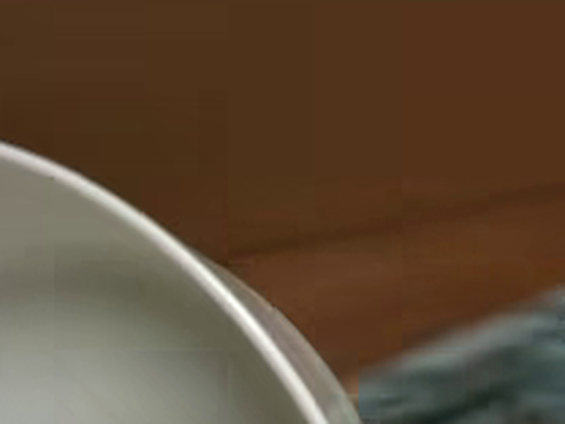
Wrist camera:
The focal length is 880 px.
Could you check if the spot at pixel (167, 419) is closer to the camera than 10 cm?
no
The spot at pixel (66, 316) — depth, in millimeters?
137
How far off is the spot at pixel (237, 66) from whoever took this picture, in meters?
0.399
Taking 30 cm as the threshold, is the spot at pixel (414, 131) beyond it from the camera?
yes
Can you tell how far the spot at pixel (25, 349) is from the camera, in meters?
0.138
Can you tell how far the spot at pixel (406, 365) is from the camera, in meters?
0.465
